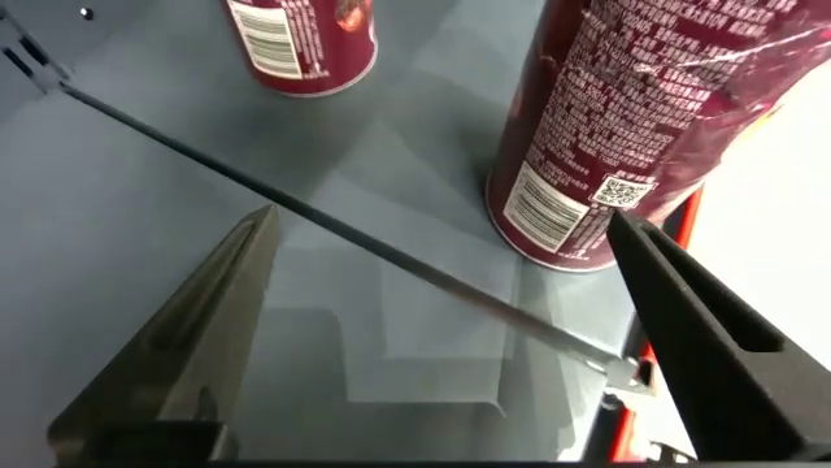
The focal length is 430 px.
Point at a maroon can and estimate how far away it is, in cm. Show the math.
Pixel: (307, 38)
Edge pixels: (243, 48), (375, 48)
Apparent size = 375 - 243 = 132 px
Real size: about 6.1 cm
Distance from the camera = focal length * real size / apparent size = 430 * 6.1 / 132 = 19.9 cm
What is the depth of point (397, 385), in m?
0.150
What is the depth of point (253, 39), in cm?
18.4
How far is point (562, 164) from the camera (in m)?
0.125
